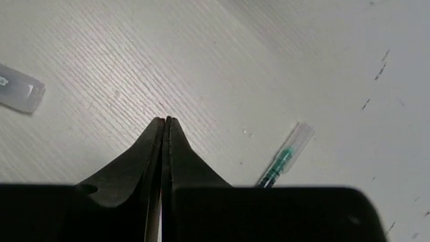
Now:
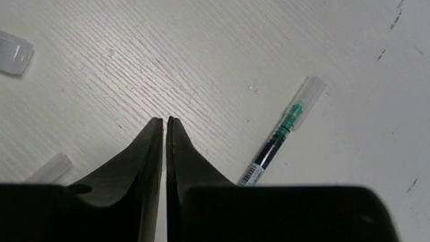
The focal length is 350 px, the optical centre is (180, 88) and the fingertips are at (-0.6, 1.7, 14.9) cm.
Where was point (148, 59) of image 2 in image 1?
[151, 101]
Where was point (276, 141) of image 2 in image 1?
[266, 184]
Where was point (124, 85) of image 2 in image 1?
[127, 125]
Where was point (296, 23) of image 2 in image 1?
[289, 72]
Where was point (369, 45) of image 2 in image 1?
[355, 95]
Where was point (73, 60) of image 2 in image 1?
[81, 100]
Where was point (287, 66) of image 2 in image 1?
[279, 112]
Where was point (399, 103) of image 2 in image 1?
[380, 150]
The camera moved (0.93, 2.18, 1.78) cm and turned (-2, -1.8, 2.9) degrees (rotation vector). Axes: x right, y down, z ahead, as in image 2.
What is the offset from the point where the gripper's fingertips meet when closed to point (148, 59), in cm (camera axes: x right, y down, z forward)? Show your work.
Same point in image 1: (151, 101)
Lens distortion: small
Without the rotation = (151, 101) rotated by (2, 1.8, -2.9) degrees = (162, 90)
Parallax in y = 90 − 59 = 31 px
Pixels from centre = 90 − 88 = 2 px
Depth = (focal length × move down − pixels from centre × move ahead) / parallax = (350 × 2.18 − 2 × 1.78) / 31 = (763 − 3.56) / 31 = 759.44 / 31 = 24.5 cm
Right of the camera = (x − centre x) × depth / focal length = (148 − 180) × 24.5 / 350 = -2.2 cm
Down from the camera = (y − centre y) × depth / focal length = (59 − 88) × 24.5 / 350 = -2.0 cm
Offset = (right, down, depth) − fingertips = (-2.2, -2.0, 24.5) − (-0.6, 1.7, 14.9) = (-1.6, -3.7, 9.6) cm
Between the fingers? no
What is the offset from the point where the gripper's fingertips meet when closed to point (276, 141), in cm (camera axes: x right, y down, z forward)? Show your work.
Same point in image 1: (266, 184)
Lens distortion: small
Without the rotation = (266, 184) rotated by (2, 1.8, -2.9) degrees = (281, 167)
Parallax in y = 167 − 141 = 26 px
Pixels from centre = 167 − 88 = 79 px
Depth = (focal length × move down − pixels from centre × move ahead) / parallax = (350 × 2.18 − 79 × 1.78) / 26 = (763 − 140.62) / 26 = 622.38 / 26 = 23.9 cm
Right of the camera = (x − centre x) × depth / focal length = (276 − 180) × 23.9 / 350 = 6.6 cm
Down from the camera = (y − centre y) × depth / focal length = (141 − 88) × 23.9 / 350 = 3.6 cm
Offset = (right, down, depth) − fingertips = (6.6, 3.6, 23.9) − (-0.6, 1.7, 14.9) = (7.2, 1.9, 9.0) cm
Between the fingers? no
